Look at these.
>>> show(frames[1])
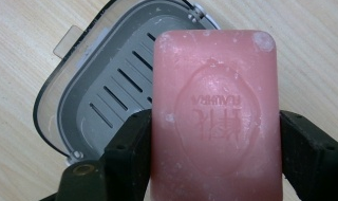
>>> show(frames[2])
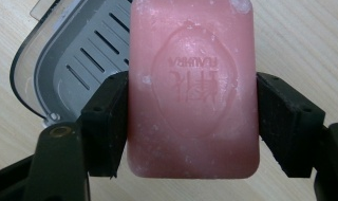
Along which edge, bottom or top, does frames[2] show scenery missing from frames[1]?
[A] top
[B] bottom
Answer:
[B]
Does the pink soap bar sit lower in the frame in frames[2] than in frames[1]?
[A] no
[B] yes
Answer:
[A]
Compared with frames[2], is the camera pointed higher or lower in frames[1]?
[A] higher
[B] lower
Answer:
[A]
